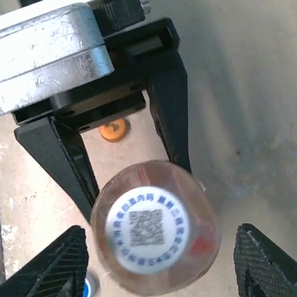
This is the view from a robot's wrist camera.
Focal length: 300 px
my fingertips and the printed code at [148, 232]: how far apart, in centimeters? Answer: 0.7
